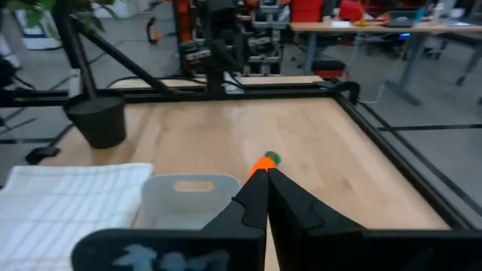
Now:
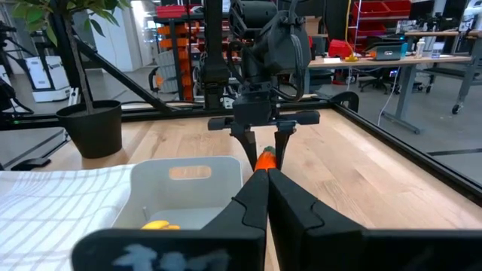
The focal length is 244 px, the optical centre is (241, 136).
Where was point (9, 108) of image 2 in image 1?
[10, 84]
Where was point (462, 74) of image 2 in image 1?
[475, 43]
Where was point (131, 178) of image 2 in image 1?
[142, 191]
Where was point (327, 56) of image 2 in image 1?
[336, 17]
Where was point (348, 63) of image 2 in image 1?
[357, 28]
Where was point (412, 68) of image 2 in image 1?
[424, 35]
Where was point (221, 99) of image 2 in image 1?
[223, 84]
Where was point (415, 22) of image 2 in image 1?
out of view
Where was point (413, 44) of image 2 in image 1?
[431, 8]
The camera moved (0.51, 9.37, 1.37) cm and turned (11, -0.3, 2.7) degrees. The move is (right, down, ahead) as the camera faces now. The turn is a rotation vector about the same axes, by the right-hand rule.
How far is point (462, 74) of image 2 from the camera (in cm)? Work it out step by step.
Same point in image 1: (475, 43)
Lens distortion: small
With the camera's turn undone = (475, 43) rotated by (-11, 0.3, -2.7) degrees = (461, 83)
Parallax in y = 83 − 74 = 9 px, too small to triangulate
Depth ≈ 266.4 cm
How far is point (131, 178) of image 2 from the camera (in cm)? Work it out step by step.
Same point in image 1: (142, 191)
Lens distortion: small
With the camera's turn undone = (142, 191) rotated by (-11, 0.3, -2.7) degrees = (141, 248)
Parallax in y = 248 − 178 = 70 px
Pixels from centre = 248 − 136 = 112 px
Depth = (focal length × move down − pixels from centre × move ahead) / parallax = (244 × 9.37 − 112 × 1.37) / 70 = (2286.28 − 153.44) / 70 = 2132.84 / 70 = 30.5 cm
